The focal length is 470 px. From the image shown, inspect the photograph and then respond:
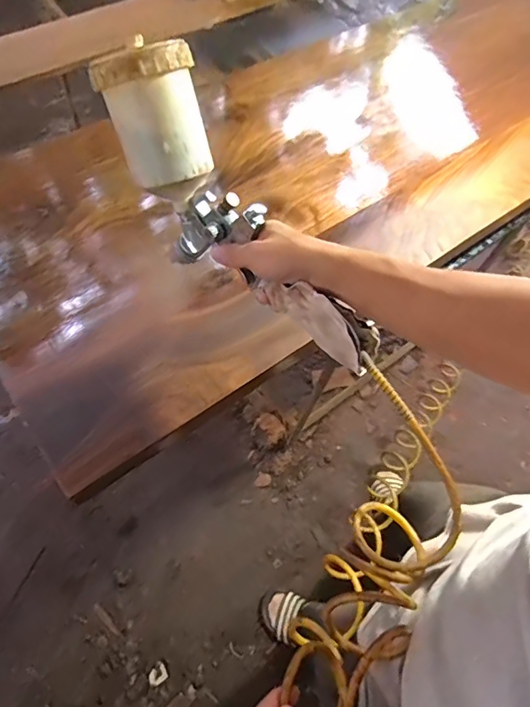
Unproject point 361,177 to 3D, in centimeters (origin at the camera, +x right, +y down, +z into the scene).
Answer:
(17.3, -31.5, 84.2)

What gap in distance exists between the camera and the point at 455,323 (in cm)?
39.3

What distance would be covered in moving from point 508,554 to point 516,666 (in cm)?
11.1

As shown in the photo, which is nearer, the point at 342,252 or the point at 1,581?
the point at 342,252

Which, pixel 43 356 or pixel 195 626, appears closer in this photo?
pixel 43 356

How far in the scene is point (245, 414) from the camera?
154.5 centimetres

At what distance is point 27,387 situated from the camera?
61.0 cm

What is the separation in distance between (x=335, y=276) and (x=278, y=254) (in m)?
0.058

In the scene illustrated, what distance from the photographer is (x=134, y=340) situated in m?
0.674

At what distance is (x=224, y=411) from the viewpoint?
1534mm

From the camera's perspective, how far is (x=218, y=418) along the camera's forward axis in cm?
153.8

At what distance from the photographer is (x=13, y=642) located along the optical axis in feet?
4.087

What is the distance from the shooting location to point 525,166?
88.7cm

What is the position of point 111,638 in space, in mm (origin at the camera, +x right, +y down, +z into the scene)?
(-411, 762, 1259)

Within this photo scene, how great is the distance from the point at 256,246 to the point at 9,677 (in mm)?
1359

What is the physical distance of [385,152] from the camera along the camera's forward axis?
860mm

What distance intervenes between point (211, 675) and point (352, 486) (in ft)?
2.150

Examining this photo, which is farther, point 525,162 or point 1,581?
point 1,581

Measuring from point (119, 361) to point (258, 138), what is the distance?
0.486 metres

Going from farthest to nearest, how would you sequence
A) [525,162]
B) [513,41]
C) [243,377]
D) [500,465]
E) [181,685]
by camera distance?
[500,465] > [181,685] > [513,41] > [525,162] > [243,377]

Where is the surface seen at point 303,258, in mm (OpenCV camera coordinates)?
(36, -87, 435)

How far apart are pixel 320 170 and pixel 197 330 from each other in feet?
1.213

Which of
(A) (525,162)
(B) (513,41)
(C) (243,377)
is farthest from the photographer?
(B) (513,41)
